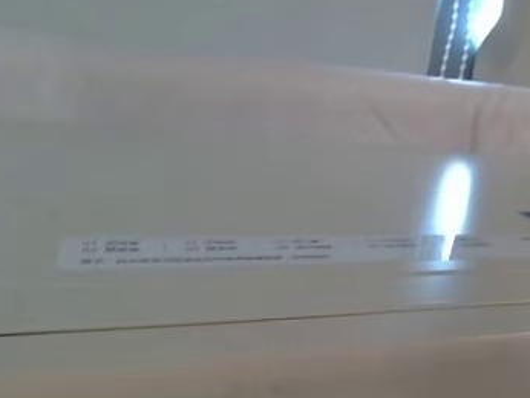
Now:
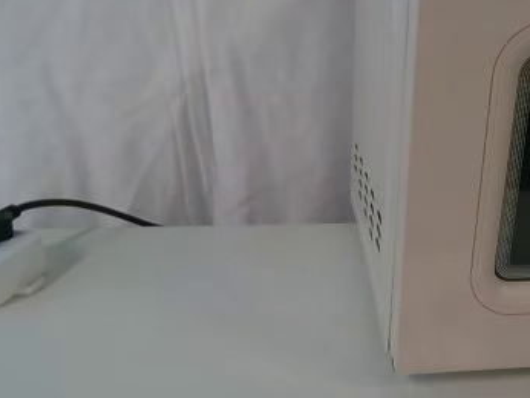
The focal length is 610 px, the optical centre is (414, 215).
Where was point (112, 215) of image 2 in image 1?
out of view
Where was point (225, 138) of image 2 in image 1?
out of view
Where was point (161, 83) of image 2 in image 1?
out of view
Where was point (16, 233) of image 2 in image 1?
out of view
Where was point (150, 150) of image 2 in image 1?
out of view
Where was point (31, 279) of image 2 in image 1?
out of view
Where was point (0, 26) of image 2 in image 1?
out of view
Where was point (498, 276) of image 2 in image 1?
out of view
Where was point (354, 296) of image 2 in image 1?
out of view
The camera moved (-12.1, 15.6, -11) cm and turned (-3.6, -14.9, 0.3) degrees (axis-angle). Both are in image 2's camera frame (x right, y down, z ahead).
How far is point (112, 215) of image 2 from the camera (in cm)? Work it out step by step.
Same point in image 1: out of view, so can't triangulate
Depth: about 58.1 cm
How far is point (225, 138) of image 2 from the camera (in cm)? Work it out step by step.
Same point in image 1: out of view, so can't triangulate
Depth: about 60.8 cm
